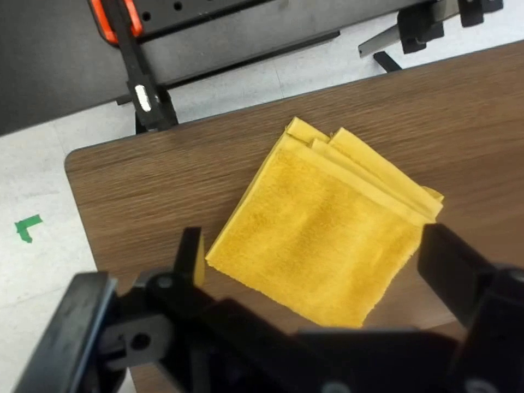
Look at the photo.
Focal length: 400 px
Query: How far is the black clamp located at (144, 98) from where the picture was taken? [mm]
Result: Its depth is about 292 mm.
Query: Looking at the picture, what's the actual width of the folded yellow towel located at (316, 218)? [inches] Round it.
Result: Looks like 7 in.
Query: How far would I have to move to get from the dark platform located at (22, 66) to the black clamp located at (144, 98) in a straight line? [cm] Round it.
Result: The distance is about 12 cm.
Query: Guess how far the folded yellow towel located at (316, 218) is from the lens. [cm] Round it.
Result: That's 42 cm.
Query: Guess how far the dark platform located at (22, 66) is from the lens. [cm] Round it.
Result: Approximately 32 cm.
